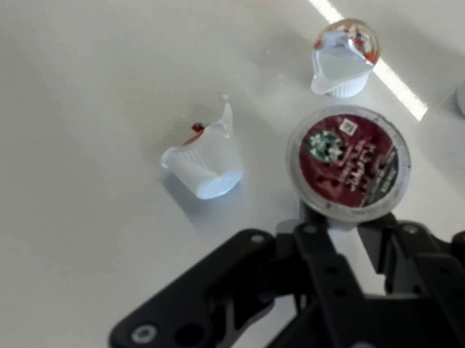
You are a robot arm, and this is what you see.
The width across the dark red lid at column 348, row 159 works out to 4.7 cm.
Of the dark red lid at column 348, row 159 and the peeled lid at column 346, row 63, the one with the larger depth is the peeled lid.
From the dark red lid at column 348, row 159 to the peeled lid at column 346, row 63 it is 6.4 cm.
